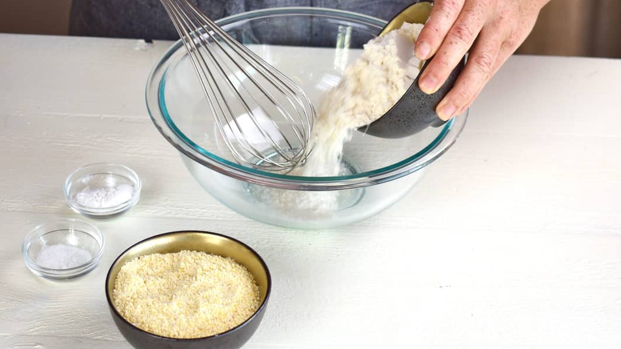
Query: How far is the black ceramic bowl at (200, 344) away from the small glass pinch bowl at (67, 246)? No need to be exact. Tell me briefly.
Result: Looks like 18 centimetres.
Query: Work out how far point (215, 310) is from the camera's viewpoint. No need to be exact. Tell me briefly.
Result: Looks like 76 centimetres.
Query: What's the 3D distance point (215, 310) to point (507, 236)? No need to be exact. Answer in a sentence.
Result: I'd say 28 centimetres.
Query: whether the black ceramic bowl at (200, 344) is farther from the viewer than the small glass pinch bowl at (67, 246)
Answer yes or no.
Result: no
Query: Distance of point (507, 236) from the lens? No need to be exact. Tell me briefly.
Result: Estimated at 89 centimetres.
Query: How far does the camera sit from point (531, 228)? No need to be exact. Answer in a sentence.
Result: The depth is 90 centimetres.
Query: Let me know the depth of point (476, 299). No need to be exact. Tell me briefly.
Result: Around 83 centimetres.
